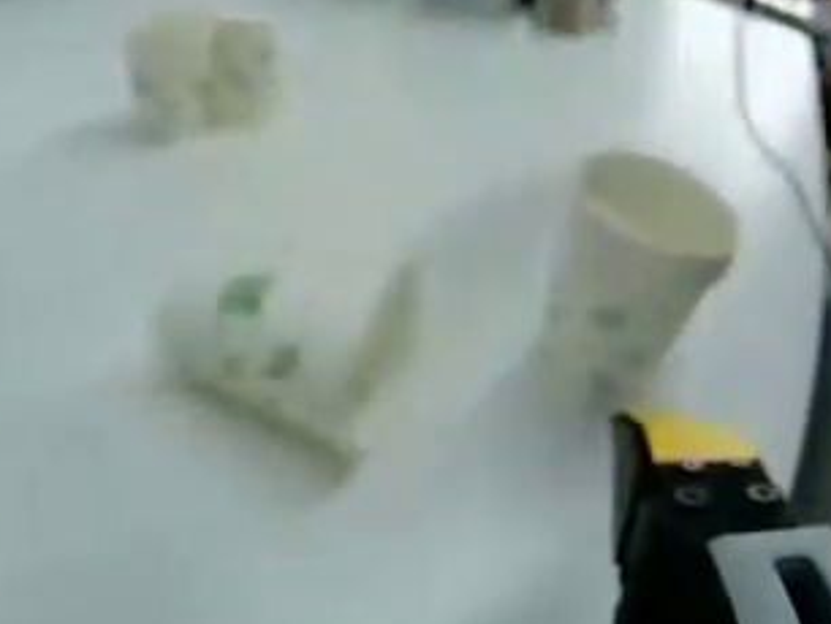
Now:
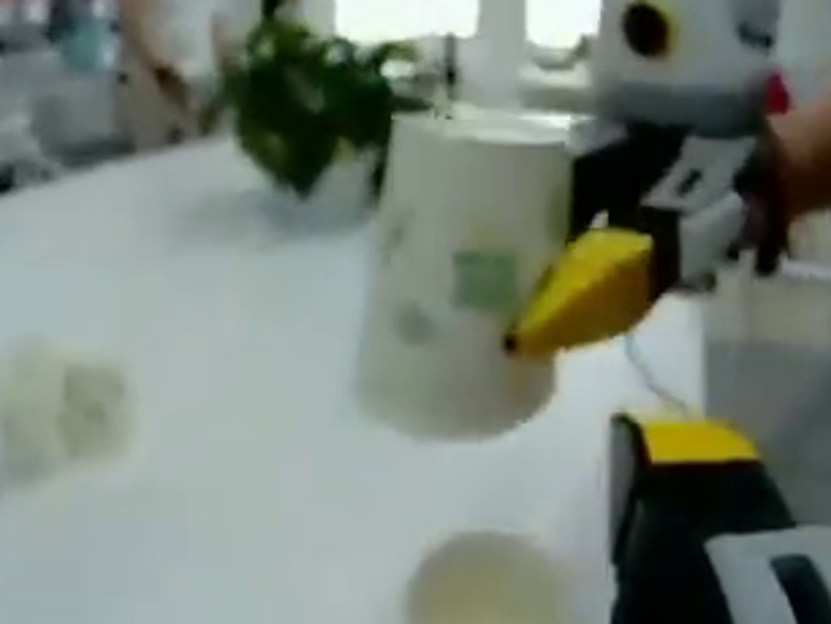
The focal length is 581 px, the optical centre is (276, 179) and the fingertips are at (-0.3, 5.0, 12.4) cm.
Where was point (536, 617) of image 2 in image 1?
[707, 228]
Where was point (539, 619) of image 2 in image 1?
[710, 231]
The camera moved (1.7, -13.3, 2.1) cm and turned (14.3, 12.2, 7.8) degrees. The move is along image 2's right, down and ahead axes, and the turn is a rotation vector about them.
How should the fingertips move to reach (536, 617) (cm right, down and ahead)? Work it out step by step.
In image 1: (707, 228)
Lens distortion: too large to triangulate
Estimated depth ≈ 16.7 cm
Right of the camera ≈ 10.5 cm
Down from the camera ≈ 17.7 cm
From the fingertips = (right, down, depth) - fingertips = (10.5, 17.7, 16.7) - (-0.3, 5.0, 12.4) = (10.8, 12.7, 4.3) cm
Would closing now pinch that exact spot? no
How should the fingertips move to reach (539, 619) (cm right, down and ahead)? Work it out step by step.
In image 1: (710, 231)
Lens distortion: too large to triangulate
Estimated depth ≈ 16.5 cm
Right of the camera ≈ 10.6 cm
Down from the camera ≈ 17.7 cm
From the fingertips = (right, down, depth) - fingertips = (10.6, 17.7, 16.5) - (-0.3, 5.0, 12.4) = (10.9, 12.7, 4.1) cm
Would closing now pinch that exact spot? no
